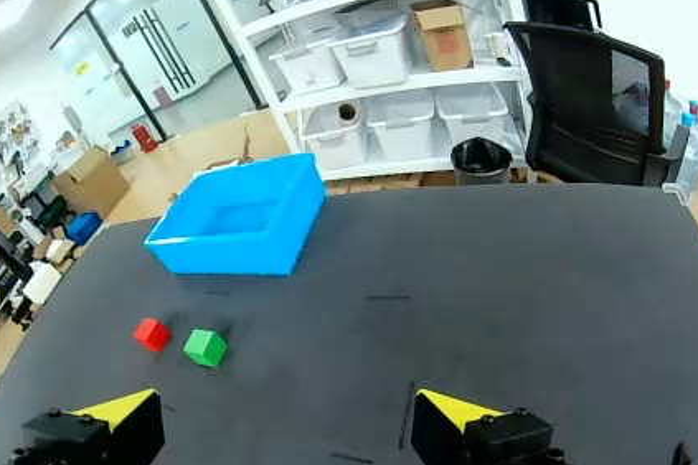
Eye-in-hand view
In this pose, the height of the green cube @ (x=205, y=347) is 3 cm.
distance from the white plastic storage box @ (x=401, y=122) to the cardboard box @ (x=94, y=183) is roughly 274 cm
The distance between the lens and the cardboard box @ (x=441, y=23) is 93 cm.
